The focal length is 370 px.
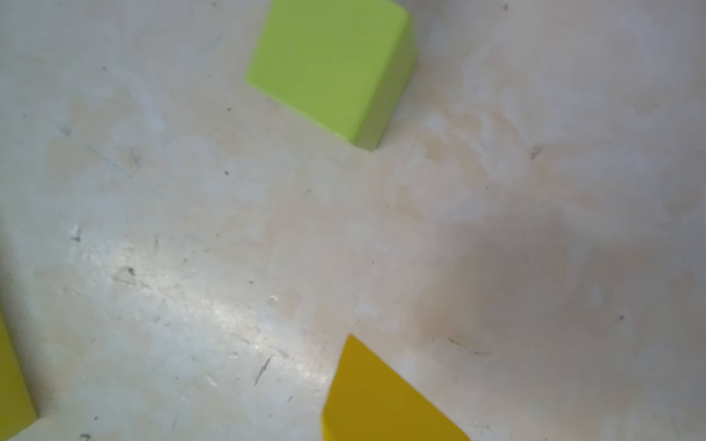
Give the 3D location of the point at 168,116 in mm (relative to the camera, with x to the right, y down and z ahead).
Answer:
(-57, -30, 133)

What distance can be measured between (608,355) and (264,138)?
0.131 metres

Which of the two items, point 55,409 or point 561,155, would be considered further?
point 55,409

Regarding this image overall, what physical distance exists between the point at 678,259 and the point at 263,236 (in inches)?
5.28

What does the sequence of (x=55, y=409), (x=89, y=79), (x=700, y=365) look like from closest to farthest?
(x=700, y=365) < (x=89, y=79) < (x=55, y=409)

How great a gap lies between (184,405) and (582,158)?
16.1 cm

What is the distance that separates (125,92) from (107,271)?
0.189 ft

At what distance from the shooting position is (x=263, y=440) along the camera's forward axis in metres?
0.143

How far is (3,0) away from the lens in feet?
0.461

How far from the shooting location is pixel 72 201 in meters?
0.145

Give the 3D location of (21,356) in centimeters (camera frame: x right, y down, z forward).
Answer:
(-12.2, 4.9, 16.0)

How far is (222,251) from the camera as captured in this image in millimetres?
135

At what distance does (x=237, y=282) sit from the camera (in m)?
0.136

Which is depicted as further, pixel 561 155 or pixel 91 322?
pixel 91 322

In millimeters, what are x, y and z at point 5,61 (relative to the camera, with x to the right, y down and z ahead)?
(-109, -47, 143)

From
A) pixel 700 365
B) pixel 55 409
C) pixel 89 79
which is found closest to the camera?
pixel 700 365

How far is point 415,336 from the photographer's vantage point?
12.3 centimetres

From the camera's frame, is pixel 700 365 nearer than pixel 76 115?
Yes

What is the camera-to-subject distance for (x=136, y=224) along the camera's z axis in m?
0.141

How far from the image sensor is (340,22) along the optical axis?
0.287 feet

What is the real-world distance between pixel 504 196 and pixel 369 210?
0.043 metres

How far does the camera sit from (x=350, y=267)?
0.412ft

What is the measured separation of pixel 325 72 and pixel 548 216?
76 mm
